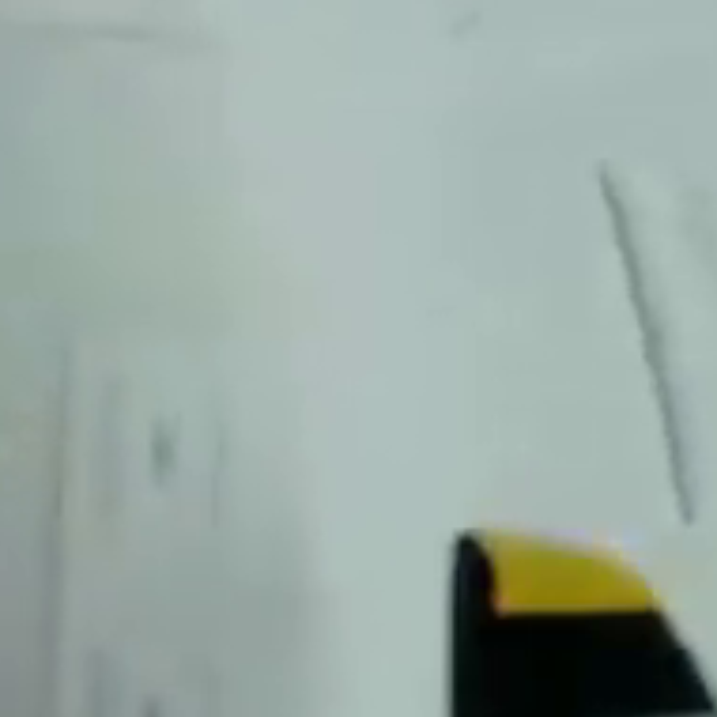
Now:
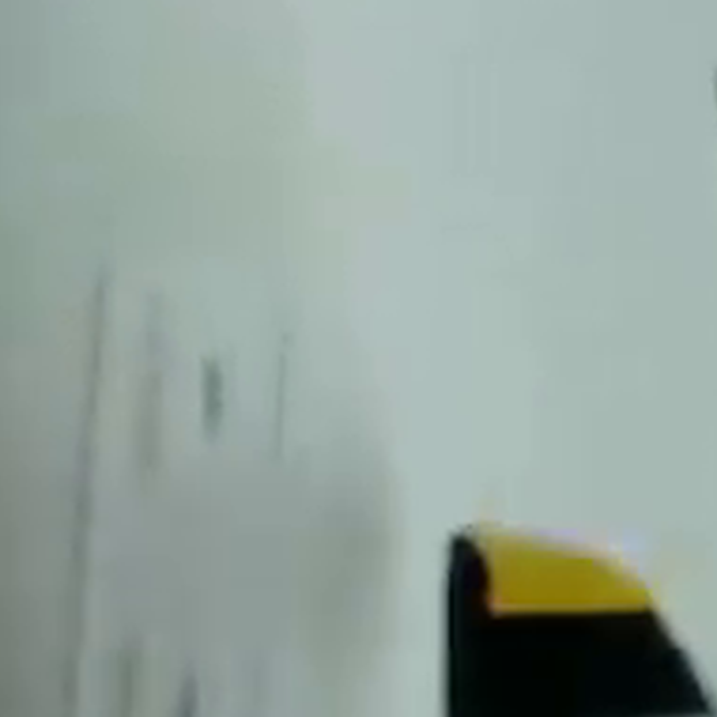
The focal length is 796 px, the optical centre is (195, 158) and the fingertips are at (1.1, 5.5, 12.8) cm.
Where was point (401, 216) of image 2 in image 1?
[320, 301]
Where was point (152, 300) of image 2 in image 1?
[107, 373]
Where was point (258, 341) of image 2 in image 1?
[200, 407]
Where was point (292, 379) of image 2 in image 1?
[233, 438]
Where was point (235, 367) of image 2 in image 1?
[181, 429]
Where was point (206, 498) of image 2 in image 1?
[162, 542]
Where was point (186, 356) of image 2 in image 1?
[137, 420]
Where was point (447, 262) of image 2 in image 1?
[362, 338]
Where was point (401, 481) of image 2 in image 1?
[337, 525]
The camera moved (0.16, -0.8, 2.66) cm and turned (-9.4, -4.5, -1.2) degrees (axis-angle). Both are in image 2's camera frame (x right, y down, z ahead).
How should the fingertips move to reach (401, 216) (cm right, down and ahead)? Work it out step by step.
In image 1: (320, 301)
Lens distortion: small
With the camera's turn undone = (320, 301) rotated by (9.4, 4.5, 1.2) degrees = (381, 173)
Parallax in y = 173 - 216 = -43 px
Pixels from centre = 173 - 158 = 15 px
Depth = (focal length * move down - pixels from centre * move ahead) / parallax = (796 * (-0.8) - 15 * 2.66) / (-43) = (-636.8 - 39.9) / (-43) = -676.7 / (-43) = 15.7 cm
Right of the camera = (x - centre x) * depth / focal length = (401 - 195) * 15.7 / 796 = 4.1 cm
Down from the camera = (y - centre y) * depth / focal length = (216 - 158) * 15.7 / 796 = 1.1 cm
From the fingertips = (right, down, depth) - fingertips = (4.1, 1.1, 15.7) - (1.1, 5.5, 12.8) = (3.0, -4.4, 2.9) cm
Would the fingertips close on that exact spot? no
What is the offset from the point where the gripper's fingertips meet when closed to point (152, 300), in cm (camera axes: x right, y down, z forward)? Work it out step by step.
In image 1: (107, 373)
Lens distortion: small
With the camera's turn undone = (107, 373) rotated by (9.4, 4.5, 1.2) degrees = (169, 236)
Parallax in y = 236 - 300 = -64 px
Pixels from centre = 236 - 158 = 78 px
Depth = (focal length * move down - pixels from centre * move ahead) / parallax = (796 * (-0.8) - 78 * 2.66) / (-64) = (-636.8 - 207.48) / (-64) = -844.28 / (-64) = 13.2 cm
Right of the camera = (x - centre x) * depth / focal length = (152 - 195) * 13.2 / 796 = -0.7 cm
Down from the camera = (y - centre y) * depth / focal length = (300 - 158) * 13.2 / 796 = 2.4 cm
From the fingertips = (right, down, depth) - fingertips = (-0.7, 2.4, 13.2) - (1.1, 5.5, 12.8) = (-1.8, -3.1, 0.4) cm
Would the fingertips close on that exact spot? no
